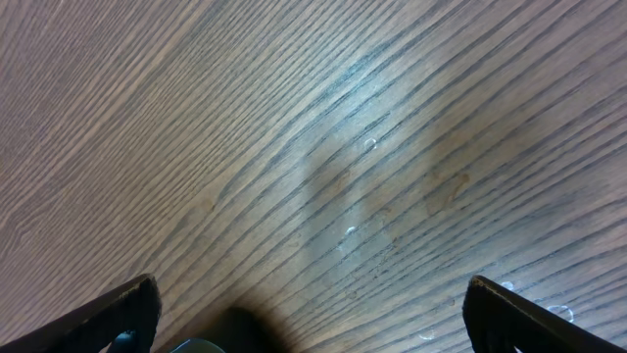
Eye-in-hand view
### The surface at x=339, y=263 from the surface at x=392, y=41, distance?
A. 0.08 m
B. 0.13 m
B

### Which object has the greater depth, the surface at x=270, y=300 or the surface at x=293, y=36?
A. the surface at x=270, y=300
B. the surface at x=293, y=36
A

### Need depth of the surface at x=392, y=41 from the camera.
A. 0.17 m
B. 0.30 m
A

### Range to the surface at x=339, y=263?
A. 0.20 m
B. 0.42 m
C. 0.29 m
A

